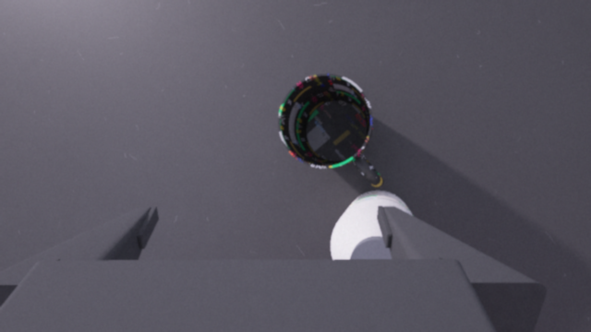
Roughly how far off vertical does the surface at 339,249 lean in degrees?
25 deg
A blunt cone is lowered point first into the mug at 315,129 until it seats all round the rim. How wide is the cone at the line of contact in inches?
3 inches
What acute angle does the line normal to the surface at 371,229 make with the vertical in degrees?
65 deg
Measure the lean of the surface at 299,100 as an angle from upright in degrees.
2 deg
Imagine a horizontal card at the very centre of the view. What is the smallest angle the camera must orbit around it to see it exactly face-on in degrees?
11 deg
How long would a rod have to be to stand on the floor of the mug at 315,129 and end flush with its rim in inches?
4 inches
